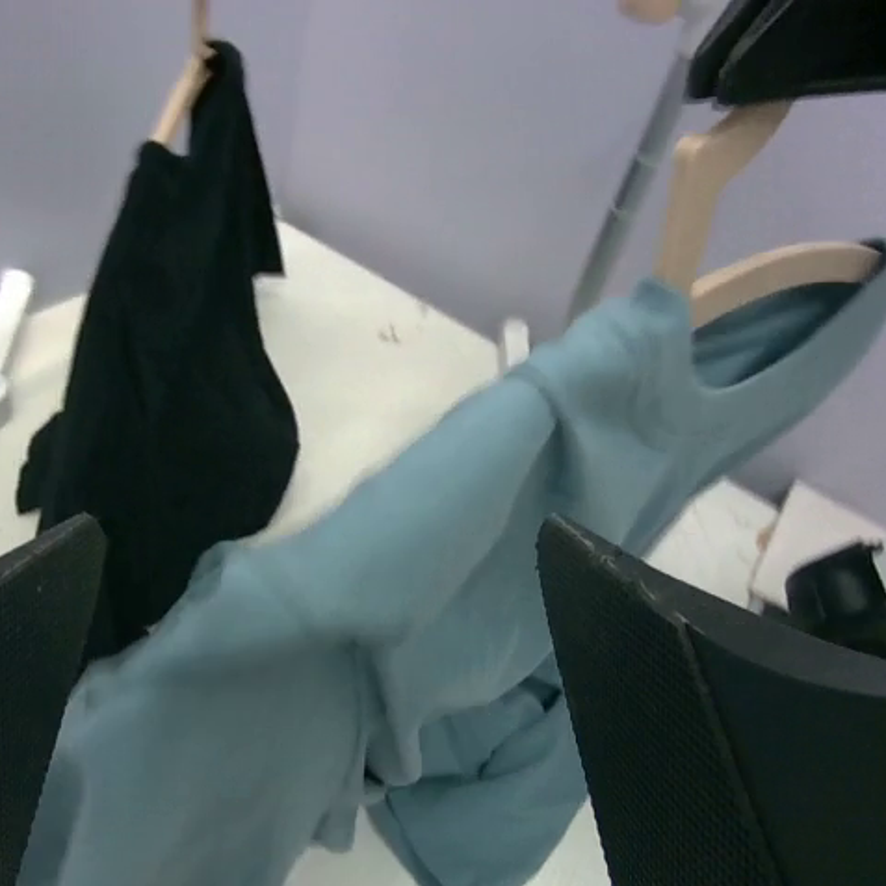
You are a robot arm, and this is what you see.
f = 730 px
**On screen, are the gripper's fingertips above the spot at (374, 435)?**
no

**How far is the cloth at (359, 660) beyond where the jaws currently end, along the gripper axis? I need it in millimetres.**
approximately 9 mm

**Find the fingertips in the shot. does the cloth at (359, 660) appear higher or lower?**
lower

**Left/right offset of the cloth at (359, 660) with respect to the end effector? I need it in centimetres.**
right: 1.0 cm

